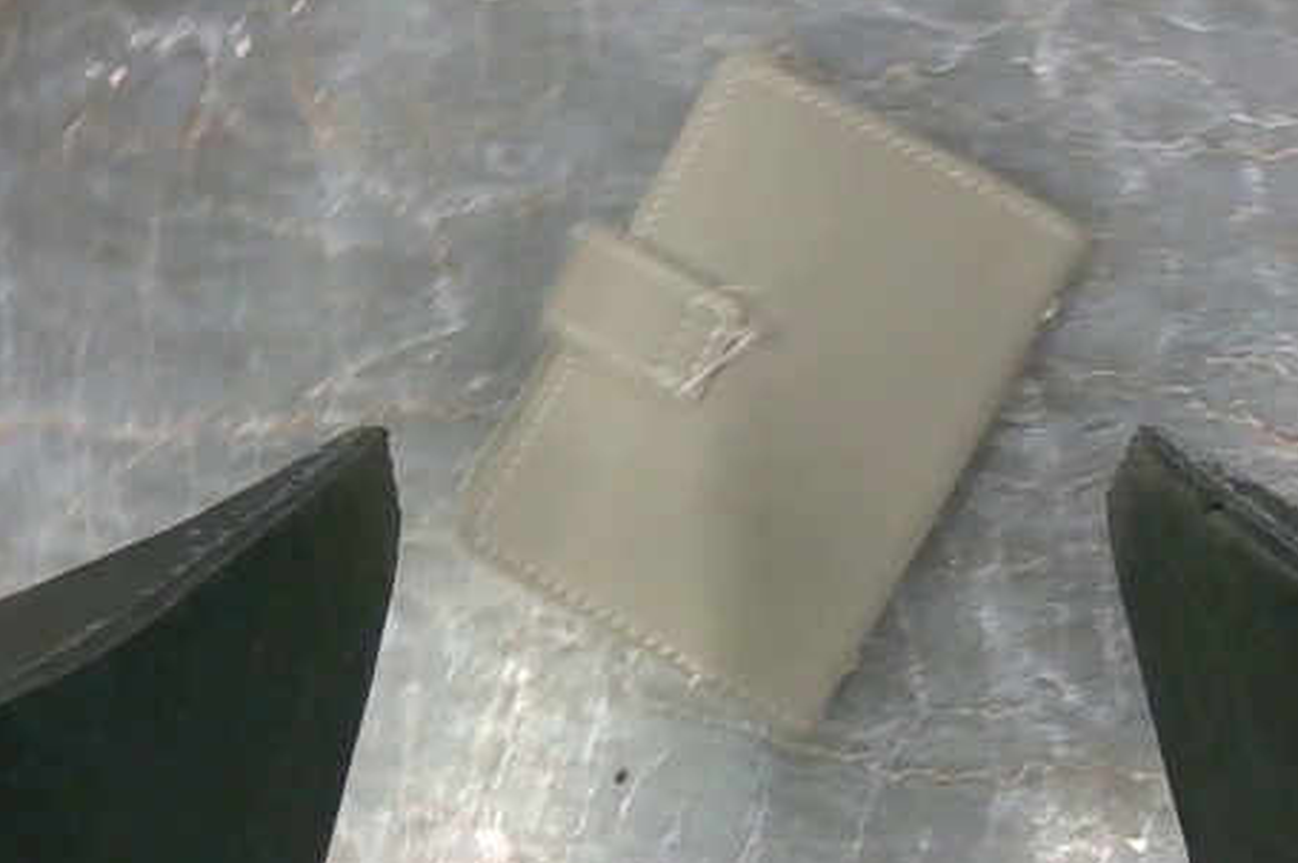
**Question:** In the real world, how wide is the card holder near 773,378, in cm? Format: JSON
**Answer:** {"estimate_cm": 8.2}

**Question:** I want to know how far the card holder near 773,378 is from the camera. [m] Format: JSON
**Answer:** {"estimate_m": 0.222}

